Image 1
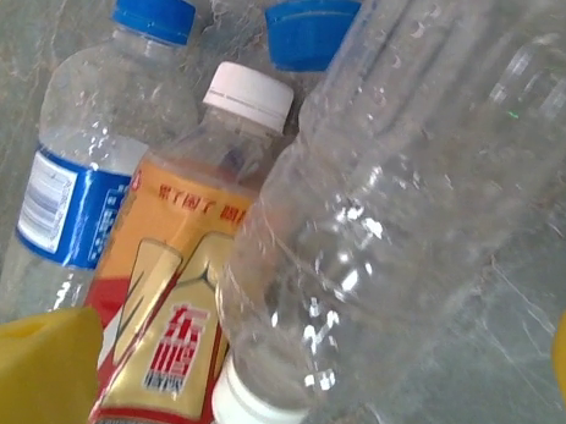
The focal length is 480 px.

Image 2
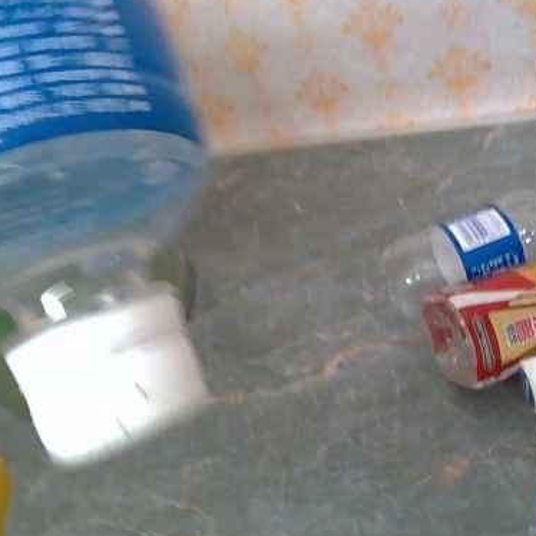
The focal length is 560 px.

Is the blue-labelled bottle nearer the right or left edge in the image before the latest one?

Left.

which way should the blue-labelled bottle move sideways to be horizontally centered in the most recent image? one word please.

Right.

